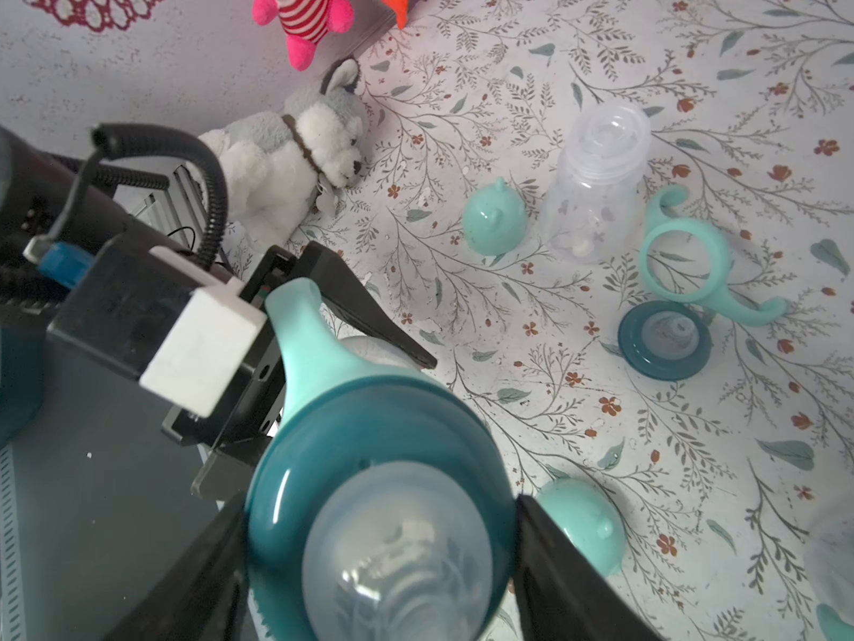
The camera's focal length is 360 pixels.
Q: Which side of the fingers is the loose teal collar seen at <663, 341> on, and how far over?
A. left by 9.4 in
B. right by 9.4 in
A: B
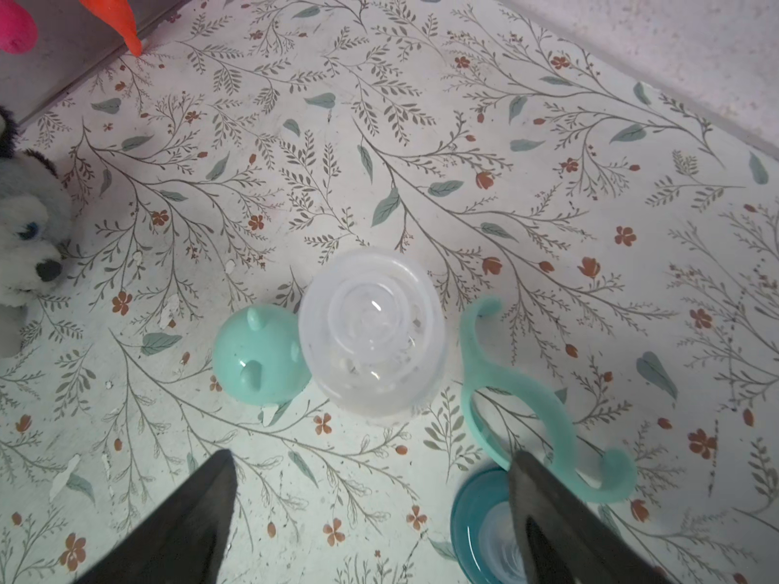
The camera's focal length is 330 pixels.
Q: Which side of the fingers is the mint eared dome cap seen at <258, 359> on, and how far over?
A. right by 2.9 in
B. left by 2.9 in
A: B
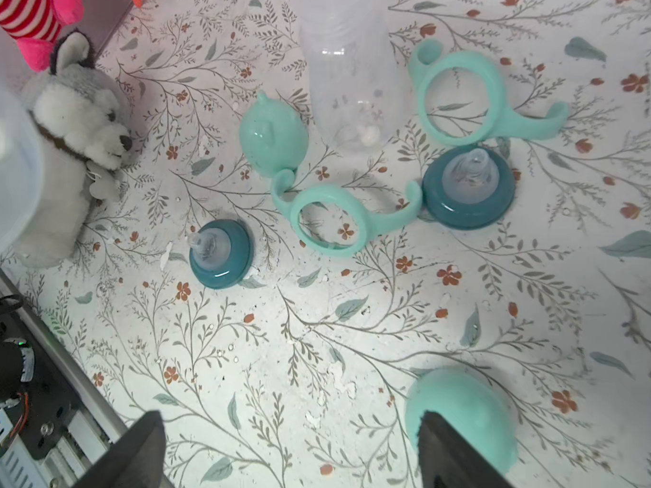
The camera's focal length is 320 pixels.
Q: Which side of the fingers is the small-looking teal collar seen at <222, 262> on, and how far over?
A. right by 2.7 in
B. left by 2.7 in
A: B
